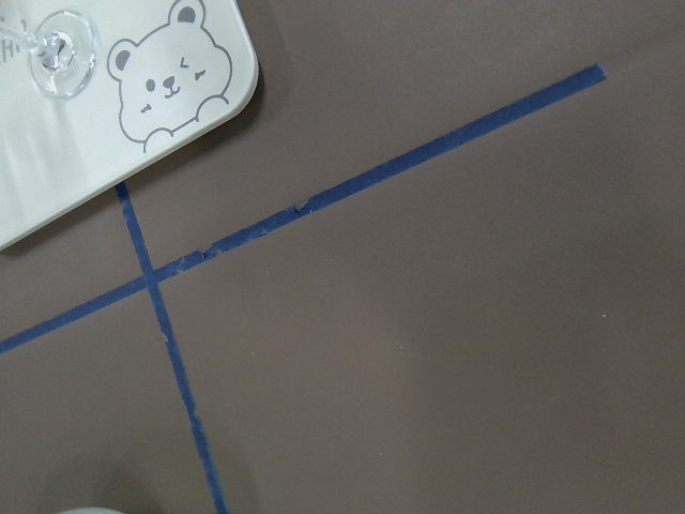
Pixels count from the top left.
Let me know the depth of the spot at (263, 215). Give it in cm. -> around 33.9 cm
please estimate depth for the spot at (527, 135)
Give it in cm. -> around 28.3 cm
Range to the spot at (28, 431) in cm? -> around 41.1 cm
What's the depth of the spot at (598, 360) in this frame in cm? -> around 27.1 cm
